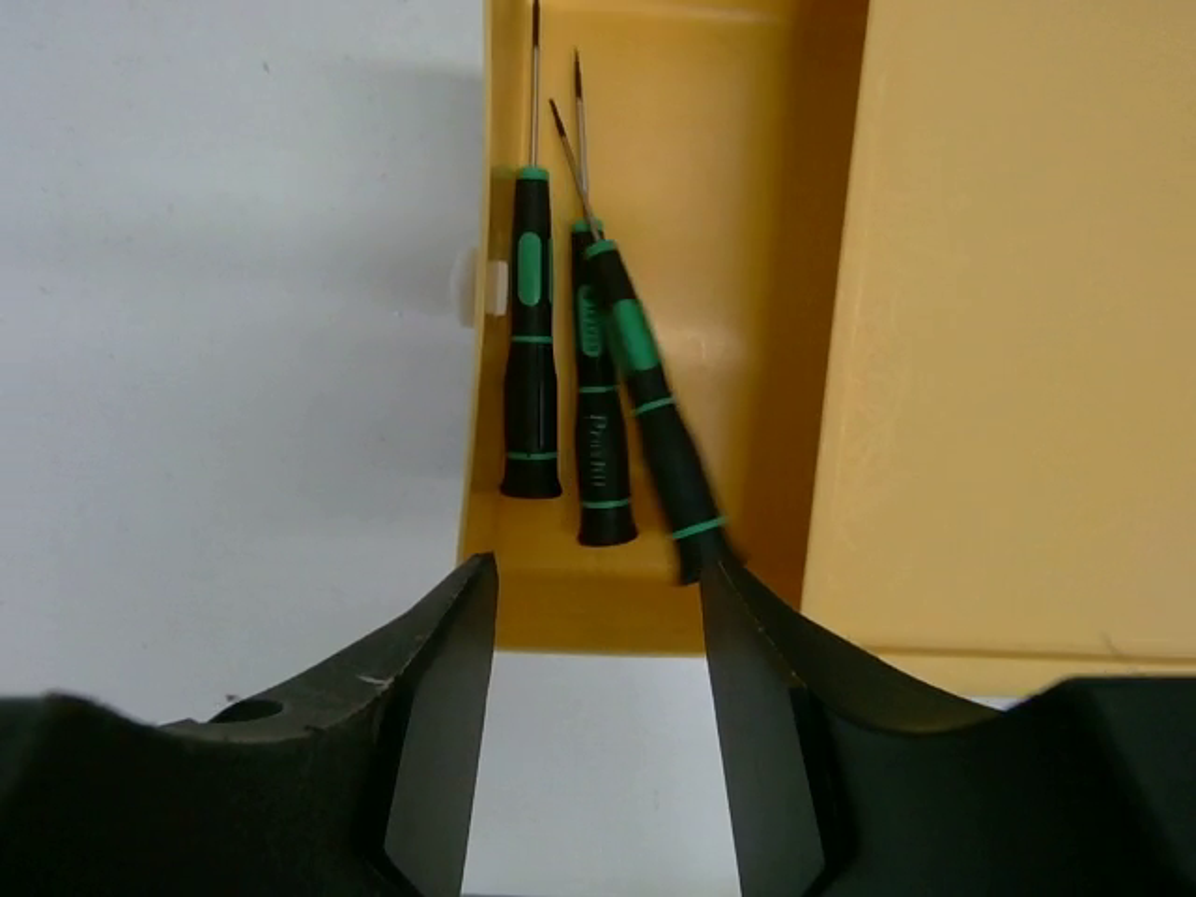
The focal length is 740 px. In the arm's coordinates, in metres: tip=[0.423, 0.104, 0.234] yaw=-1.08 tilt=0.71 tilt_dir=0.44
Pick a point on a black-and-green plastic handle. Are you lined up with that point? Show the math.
Black-and-green plastic handle: at (529, 384)
Going straight down, the gripper lands at: (588, 495)
Gap right in the image ~ -0.017 m
Gap up in the image ~ 0.034 m
Image right, in the arm's axes = (cos(yaw), sin(yaw)) = (cos(-1.08), sin(-1.08)) = (0.471, -0.882)
Image up, in the arm's axes = (-sin(yaw), cos(yaw)) = (0.882, 0.471)
Move = gap right * image right + gap up * image up = -0.017 * (0.471, -0.882) + 0.034 * (0.882, 0.471) = (0.022, 0.031) m
New position = tip + move = (0.423, 0.104) + (0.022, 0.031) = (0.445, 0.135) m
Distance to move = sqrt(0.022**2 + 0.031**2) = 0.038 m
Lined up (within 0.02 m)? 0.038 >= 0.02, so no
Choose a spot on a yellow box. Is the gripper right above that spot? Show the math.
Yellow box: at (991, 327)
Going straight down, the gripper lands at: (588, 495)
Gap right in the image ~ 0.097 m
Gap up in the image ~ 0.048 m
Image right, in the arm's axes = (cos(yaw), sin(yaw)) = (cos(-1.08), sin(-1.08)) = (0.471, -0.882)
Image up, in the arm's axes = (-sin(yaw), cos(yaw)) = (0.882, 0.471)
Move = gap right * image right + gap up * image up = 0.097 * (0.471, -0.882) + 0.048 * (0.882, 0.471) = (0.088, -0.063) m
New position = tip + move = (0.423, 0.104) + (0.088, -0.063) = (0.511, 0.041) m
Distance to move = sqrt(0.088**2 + (-0.063)**2) = 0.108 m
Lined up (within 0.02 m)? 0.108 >= 0.02, so no
